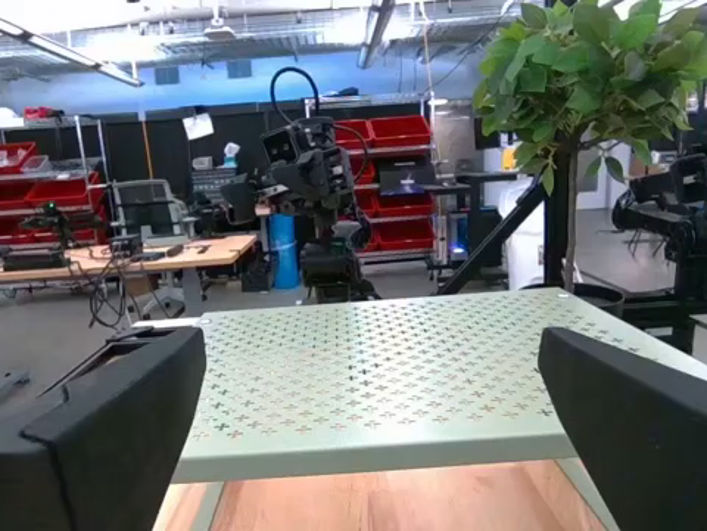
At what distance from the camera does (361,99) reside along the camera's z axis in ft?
15.790

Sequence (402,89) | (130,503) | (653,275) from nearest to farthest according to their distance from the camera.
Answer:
(130,503), (653,275), (402,89)

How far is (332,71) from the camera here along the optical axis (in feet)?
16.573

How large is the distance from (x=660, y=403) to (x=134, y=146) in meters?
5.082

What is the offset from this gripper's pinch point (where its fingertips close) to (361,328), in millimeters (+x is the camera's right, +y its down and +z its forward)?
(0, 27, 248)

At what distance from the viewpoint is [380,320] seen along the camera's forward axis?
0.377 m

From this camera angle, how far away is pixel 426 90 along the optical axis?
5063mm

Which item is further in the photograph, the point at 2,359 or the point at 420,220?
the point at 420,220

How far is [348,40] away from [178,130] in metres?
1.927

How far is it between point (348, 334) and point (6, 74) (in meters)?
6.027

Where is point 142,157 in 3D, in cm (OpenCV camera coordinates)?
(-205.5, -105.2, 453.9)

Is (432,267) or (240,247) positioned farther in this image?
(432,267)

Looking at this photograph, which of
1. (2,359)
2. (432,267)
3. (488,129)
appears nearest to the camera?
(488,129)

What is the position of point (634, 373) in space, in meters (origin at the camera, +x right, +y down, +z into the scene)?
(0.047, 0.018, 0.082)

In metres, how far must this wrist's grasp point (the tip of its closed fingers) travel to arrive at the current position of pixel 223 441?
0.141

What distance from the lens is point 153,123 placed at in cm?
451.8

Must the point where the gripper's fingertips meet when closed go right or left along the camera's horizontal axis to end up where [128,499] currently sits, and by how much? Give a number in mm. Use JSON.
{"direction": "left", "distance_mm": 42}

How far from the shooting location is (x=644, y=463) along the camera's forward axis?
7.9 centimetres

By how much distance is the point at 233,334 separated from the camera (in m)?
0.361

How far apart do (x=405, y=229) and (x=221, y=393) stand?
4404 mm

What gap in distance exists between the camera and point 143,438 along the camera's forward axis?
0.256 ft

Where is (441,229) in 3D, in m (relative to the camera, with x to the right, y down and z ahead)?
(0.812, -0.337, 4.495)

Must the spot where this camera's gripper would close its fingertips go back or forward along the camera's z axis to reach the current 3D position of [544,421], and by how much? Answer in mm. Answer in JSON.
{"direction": "forward", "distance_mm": 112}

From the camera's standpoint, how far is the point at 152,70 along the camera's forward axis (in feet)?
16.150

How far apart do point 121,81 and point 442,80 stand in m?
3.365

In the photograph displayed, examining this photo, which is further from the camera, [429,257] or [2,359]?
[429,257]

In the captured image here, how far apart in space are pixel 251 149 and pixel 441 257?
2.092m
